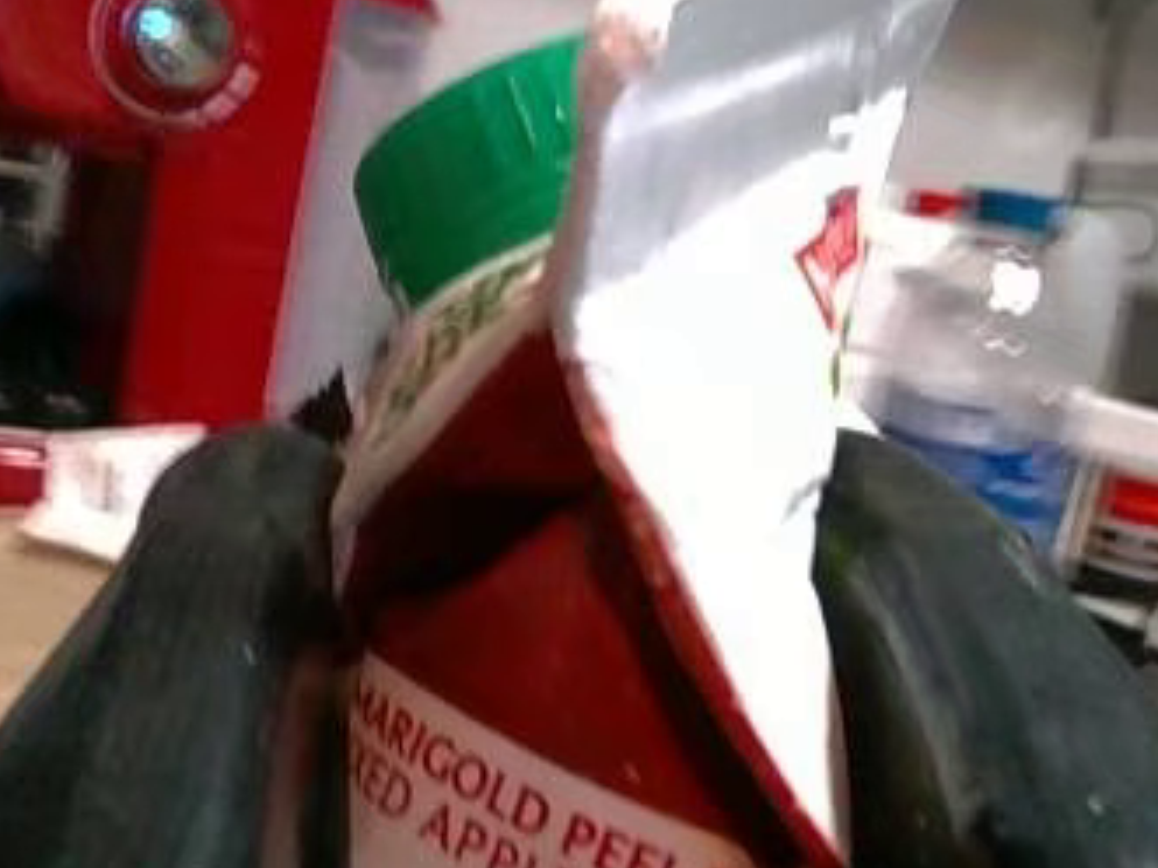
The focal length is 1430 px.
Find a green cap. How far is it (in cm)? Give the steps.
Position in the image: (460, 180)
Endpoints: (444, 87), (529, 240)
Apparent size = √((529 - 444)² + (240 - 87)²) = 175 px
Actual size ≈ 1.0 cm
Distance = focal length × actual size / apparent size = 1430 × 1.0 / 175 = 8.2 cm
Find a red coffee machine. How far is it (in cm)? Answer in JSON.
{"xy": [173, 92], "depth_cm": 61.6}
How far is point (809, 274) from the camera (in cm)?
7.4
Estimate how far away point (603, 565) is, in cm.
6.8
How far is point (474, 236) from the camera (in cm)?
8.1
